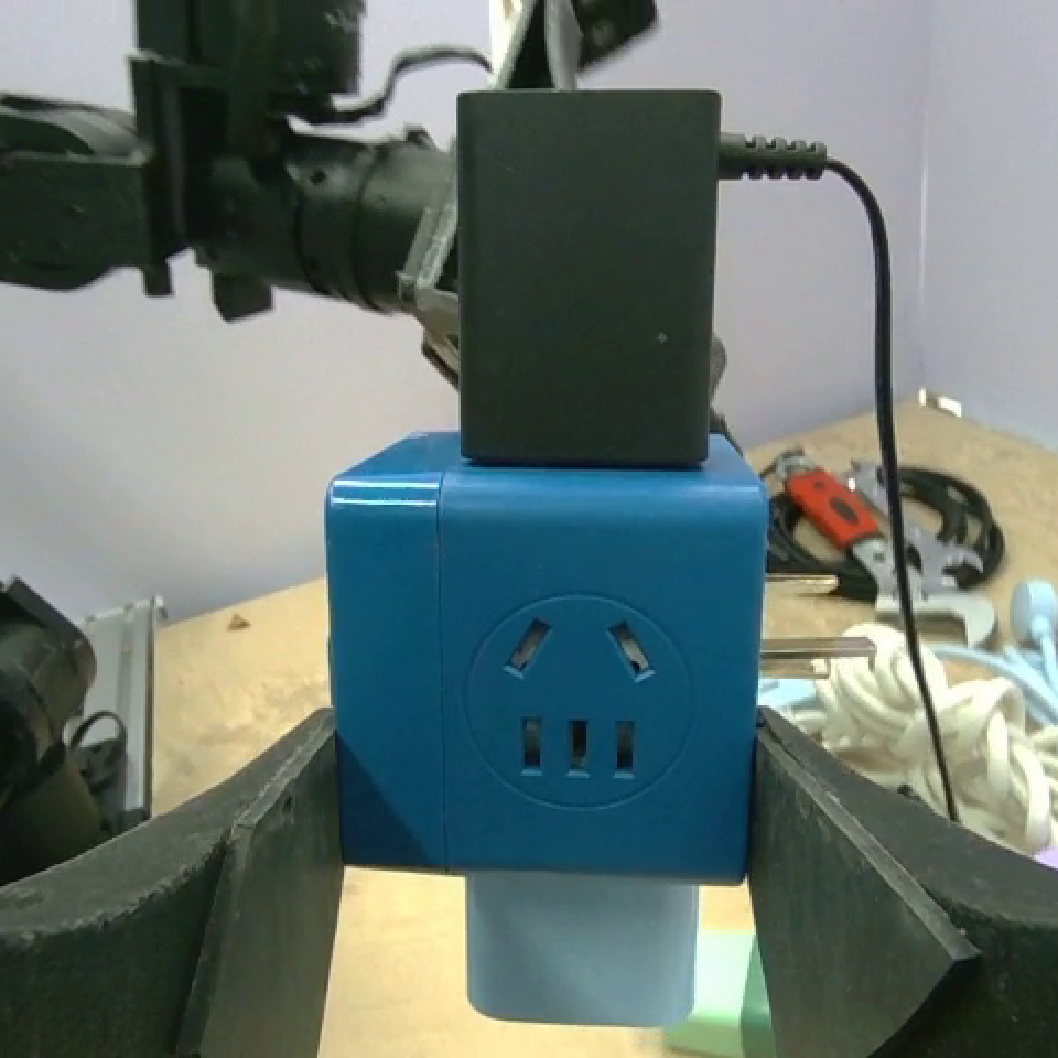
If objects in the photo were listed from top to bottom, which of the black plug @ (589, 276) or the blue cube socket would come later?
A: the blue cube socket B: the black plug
A
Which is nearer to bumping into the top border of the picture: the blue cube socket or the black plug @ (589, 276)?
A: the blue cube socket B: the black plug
B
